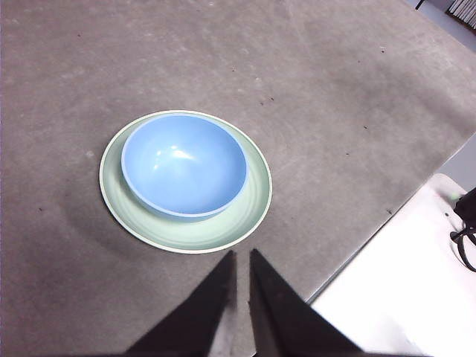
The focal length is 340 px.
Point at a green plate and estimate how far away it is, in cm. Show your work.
Location: (216, 233)
Edges: (100, 181), (271, 181)
Apparent size = 271 − 100 = 171 px
Physical size ≈ 20.2 cm
Distance from the camera = focal length × physical size / apparent size = 340 × 20.2 / 171 = 40.2 cm
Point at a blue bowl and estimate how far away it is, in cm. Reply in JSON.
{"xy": [184, 163], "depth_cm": 42.4}
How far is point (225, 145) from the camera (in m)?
0.424
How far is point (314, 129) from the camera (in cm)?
53.1
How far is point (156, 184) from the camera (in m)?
0.397
